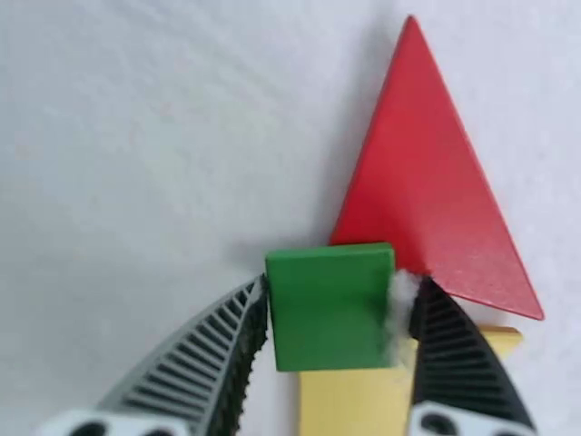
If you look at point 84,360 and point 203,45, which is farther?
point 84,360

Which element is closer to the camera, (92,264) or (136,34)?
(136,34)

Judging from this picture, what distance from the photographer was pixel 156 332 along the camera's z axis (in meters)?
0.141

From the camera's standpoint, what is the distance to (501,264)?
0.122m

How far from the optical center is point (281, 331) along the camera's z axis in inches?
4.82

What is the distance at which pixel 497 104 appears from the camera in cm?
11.4

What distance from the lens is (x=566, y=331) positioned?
0.131 meters

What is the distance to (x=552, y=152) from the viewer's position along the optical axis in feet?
0.383

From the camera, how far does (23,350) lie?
0.145m

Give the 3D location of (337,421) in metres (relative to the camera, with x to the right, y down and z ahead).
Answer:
(0.016, 0.072, 0.145)

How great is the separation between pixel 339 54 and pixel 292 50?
1.3 cm

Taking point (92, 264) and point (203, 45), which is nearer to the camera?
point (203, 45)

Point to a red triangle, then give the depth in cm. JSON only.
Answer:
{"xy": [427, 192], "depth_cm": 11.8}

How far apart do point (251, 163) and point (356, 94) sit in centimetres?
3.6

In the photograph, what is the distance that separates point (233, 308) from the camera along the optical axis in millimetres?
113

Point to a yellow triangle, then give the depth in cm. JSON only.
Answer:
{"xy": [349, 405], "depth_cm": 14.3}

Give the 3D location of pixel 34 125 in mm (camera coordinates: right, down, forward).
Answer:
(-77, -28, 124)

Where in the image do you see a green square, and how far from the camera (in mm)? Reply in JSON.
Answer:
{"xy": [329, 307], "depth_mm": 121}

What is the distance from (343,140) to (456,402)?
7.3cm

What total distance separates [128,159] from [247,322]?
62 mm
